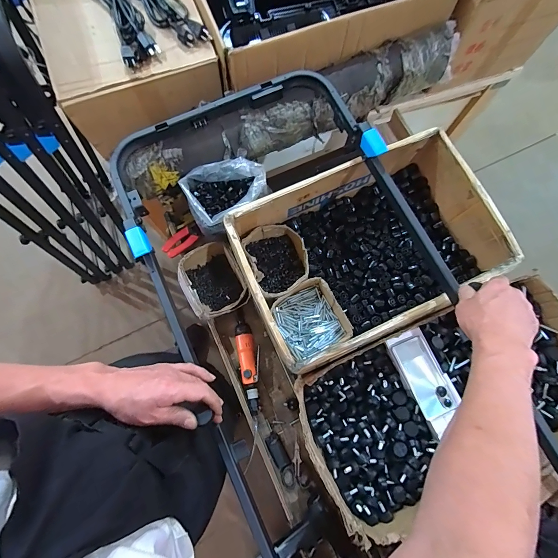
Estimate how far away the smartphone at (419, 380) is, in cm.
66.2
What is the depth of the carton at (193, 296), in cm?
76.8
